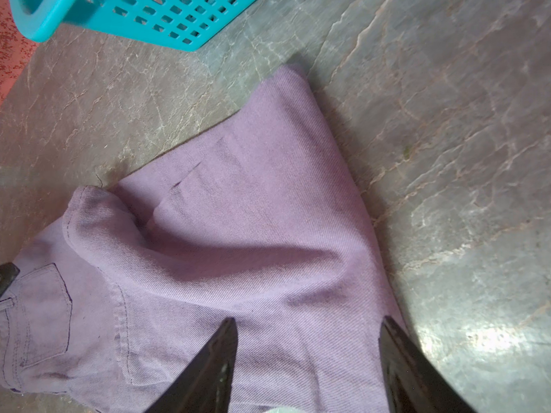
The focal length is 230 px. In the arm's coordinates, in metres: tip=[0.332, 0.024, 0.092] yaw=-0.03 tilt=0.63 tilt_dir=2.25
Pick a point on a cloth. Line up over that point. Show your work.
Cloth: pixel (234, 230)
Spot straight below the gripper: (349, 284)
Error right in the image ≈ -0.093 m
Error up in the image ≈ 0.030 m
Image right, in the arm's axes = (cos(yaw), sin(yaw)) = (cos(-0.03), sin(-0.03)) = (1.000, -0.030)
Image up, in the arm's axes = (-sin(yaw), cos(yaw)) = (0.030, 1.000)
Move = error right * image right + error up * image up = -0.093 * (1.000, -0.030) + 0.030 * (0.030, 1.000) = (-0.092, 0.033) m
New position = tip + move = (0.332, 0.024) + (-0.092, 0.033) = (0.240, 0.057) m
Length of the move = sqrt((-0.092)^2 + 0.033^2) = 0.098 m
Lined up before the move (within 0.02 m)? 0.098 >= 0.02, so no
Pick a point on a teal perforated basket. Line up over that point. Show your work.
Teal perforated basket: pixel (179, 24)
Spot straight below the gripper: (349, 284)
Error right in the image ≈ -0.129 m
Error up in the image ≈ 0.182 m
Image right, in the arm's axes = (cos(yaw), sin(yaw)) = (cos(-0.03), sin(-0.03)) = (1.000, -0.030)
Image up, in the arm's axes = (-sin(yaw), cos(yaw)) = (0.030, 1.000)
Move = error right * image right + error up * image up = -0.129 * (1.000, -0.030) + 0.182 * (0.030, 1.000) = (-0.124, 0.186) m
New position = tip + move = (0.332, 0.024) + (-0.124, 0.186) = (0.208, 0.210) m
Length of the move = sqrt((-0.124)^2 + 0.186^2) = 0.224 m
Lined up before the move (within 0.02 m)? 0.224 >= 0.02, so no
